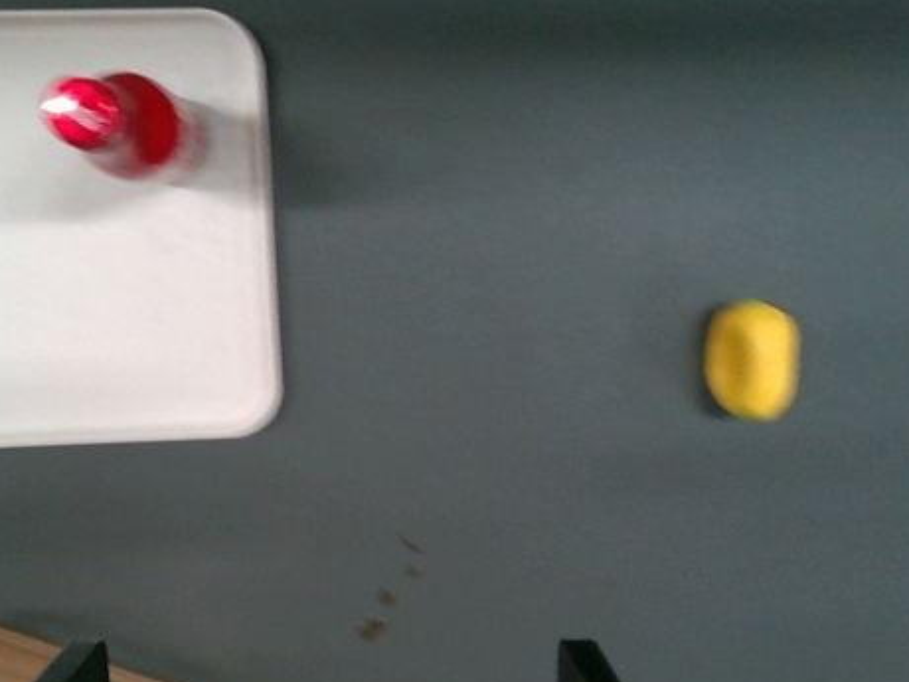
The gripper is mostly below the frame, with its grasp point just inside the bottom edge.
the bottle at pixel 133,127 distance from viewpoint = 32.5 cm
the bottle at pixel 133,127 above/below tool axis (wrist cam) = up 14.5 cm
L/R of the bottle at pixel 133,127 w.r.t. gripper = left
